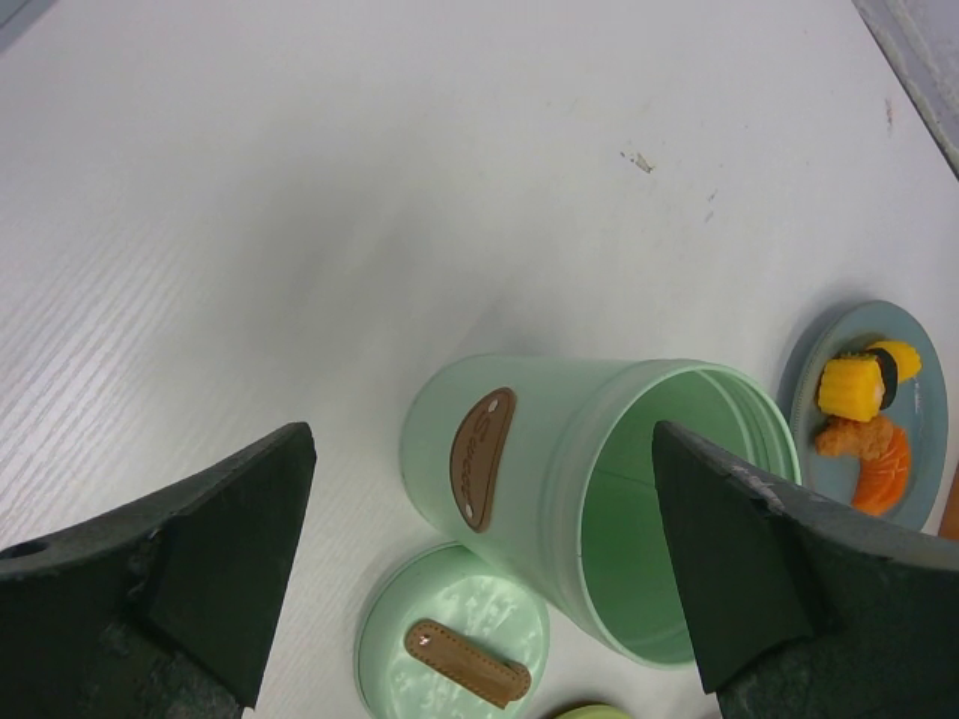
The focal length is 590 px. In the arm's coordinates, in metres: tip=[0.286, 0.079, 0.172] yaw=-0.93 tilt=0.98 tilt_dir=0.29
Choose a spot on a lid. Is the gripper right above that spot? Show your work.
Lid: pixel (454, 637)
Where the gripper would land: (337, 403)
Error right in the image ≈ 0.053 m
Error up in the image ≈ -0.118 m
Image right, in the arm's axes = (cos(yaw), sin(yaw)) = (cos(-0.93), sin(-0.93)) = (0.598, -0.802)
Image up, in the arm's axes = (-sin(yaw), cos(yaw)) = (0.802, 0.598)
Move = error right · image right + error up · image up = 0.053 · (0.598, -0.802) + (-0.118) · (0.802, 0.598) = (-0.063, -0.113) m
Target = tip + move = (0.286, 0.079) + (-0.063, -0.113) = (0.223, -0.034) m
Distance to move = √((-0.063)² + (-0.113)²) = 0.129 m
Lined up (within 0.02 m)? 0.129 ≥ 0.02, so no
